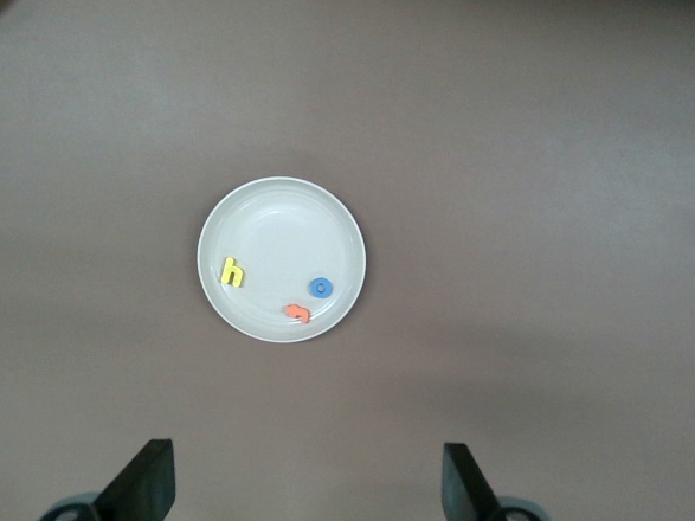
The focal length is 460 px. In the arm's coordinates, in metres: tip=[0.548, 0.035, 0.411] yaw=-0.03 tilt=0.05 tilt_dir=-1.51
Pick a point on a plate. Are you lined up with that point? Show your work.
Plate: at (281, 245)
Going straight down, the gripper lands at: (329, 279)
Gap right in the picture ≈ -0.058 m
Gap up in the picture ≈ 0.042 m
Picture right, in the arm's axes = (cos(yaw), sin(yaw)) = (cos(-0.03), sin(-0.03)) = (1.000, -0.030)
Picture up, in the arm's axes = (-sin(yaw), cos(yaw)) = (0.030, 1.000)
Move = gap right × picture right + gap up × picture up = -0.058 × (1.000, -0.030) + 0.042 × (0.030, 1.000) = (-0.057, 0.044) m
Target = tip + move = (0.548, 0.035) + (-0.057, 0.044) = (0.491, 0.079) m
Length of the move = √((-0.057)² + 0.044²) = 0.072 m
Lined up (within 0.02 m)? 0.072 ≥ 0.02, so no
